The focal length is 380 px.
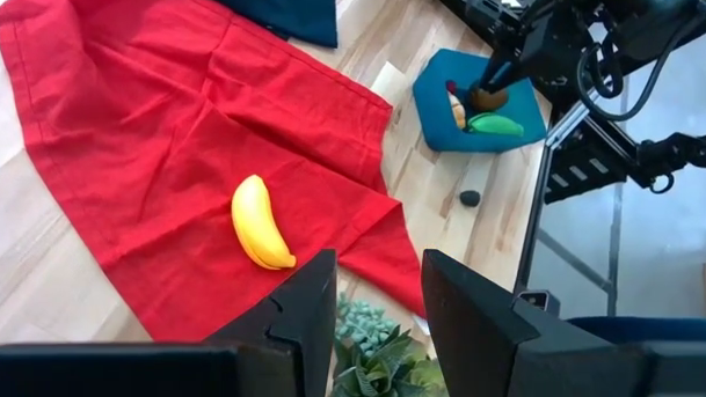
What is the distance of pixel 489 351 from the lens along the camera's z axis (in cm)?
6.7

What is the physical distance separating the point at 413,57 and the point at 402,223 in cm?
27.3

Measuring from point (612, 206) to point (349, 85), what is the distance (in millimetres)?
2581

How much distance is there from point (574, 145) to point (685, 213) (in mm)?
3027

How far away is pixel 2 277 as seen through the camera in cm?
27.6

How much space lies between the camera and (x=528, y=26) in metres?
0.430

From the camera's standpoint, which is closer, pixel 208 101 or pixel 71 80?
pixel 71 80

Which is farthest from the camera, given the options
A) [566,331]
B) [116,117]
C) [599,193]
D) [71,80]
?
[599,193]

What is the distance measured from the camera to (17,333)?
0.270 meters

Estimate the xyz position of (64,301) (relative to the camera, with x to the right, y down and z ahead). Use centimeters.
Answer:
(-22.6, 8.1, 28.8)

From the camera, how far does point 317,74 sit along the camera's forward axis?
47.1 centimetres

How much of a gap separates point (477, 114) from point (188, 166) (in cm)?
42.6

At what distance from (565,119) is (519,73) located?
29.5cm

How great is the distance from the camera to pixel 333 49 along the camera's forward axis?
499 millimetres

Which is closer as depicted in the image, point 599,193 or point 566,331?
point 566,331

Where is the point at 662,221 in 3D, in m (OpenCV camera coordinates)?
(2.232, 0.168, 2.689)

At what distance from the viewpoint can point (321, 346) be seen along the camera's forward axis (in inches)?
3.10

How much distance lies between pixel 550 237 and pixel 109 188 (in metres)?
2.127

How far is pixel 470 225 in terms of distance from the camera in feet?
1.704

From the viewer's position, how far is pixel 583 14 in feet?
1.315

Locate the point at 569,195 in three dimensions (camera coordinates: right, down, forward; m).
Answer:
(0.498, -0.008, 0.860)

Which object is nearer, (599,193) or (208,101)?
(208,101)

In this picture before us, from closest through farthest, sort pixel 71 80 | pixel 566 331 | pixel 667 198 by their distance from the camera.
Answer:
pixel 566 331 < pixel 71 80 < pixel 667 198
